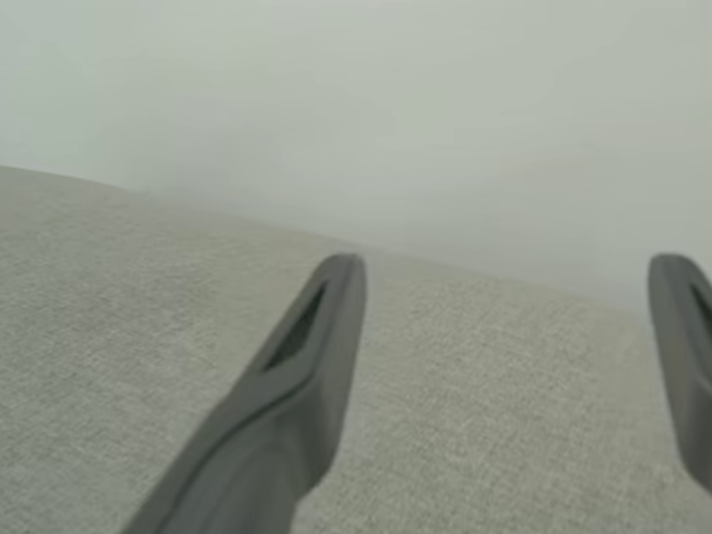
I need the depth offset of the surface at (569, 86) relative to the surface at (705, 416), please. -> It's 39.4 centimeters farther away.
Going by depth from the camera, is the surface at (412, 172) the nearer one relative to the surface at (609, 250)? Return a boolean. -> False
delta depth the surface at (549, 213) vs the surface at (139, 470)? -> I'd say 27.9 centimeters.
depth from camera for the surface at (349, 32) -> Close to 56.6 centimeters.
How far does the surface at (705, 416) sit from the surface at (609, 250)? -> Straight line: 44.4 centimeters.
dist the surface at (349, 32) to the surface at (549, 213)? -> About 21.3 centimeters apart.
